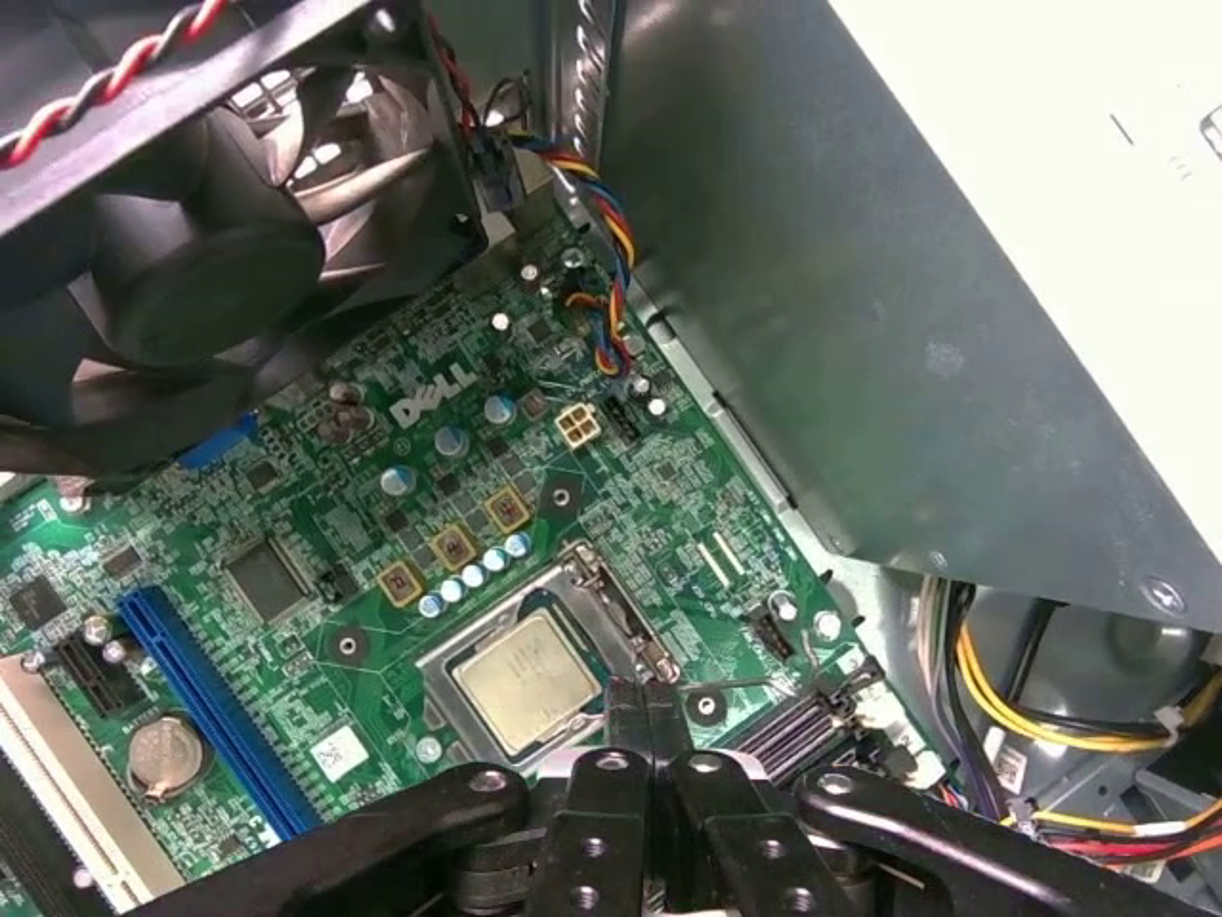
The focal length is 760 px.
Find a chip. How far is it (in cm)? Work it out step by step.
Location: (260, 572)
Edge pixels: (246, 549), (287, 609)
Apparent size = sqrt((287 - 246)^2 + (609 - 549)^2) = 73 px
True size ≈ 2.1 cm
Depth = focal length * true size / apparent size = 760 * 2.1 / 73 = 21.9 cm
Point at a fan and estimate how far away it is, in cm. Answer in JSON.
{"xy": [176, 291], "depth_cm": 11.3}
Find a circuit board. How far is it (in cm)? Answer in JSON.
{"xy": [329, 558], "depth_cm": 22.0}
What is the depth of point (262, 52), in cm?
8.1
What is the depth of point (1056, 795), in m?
0.236
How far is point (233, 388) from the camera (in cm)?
16.6
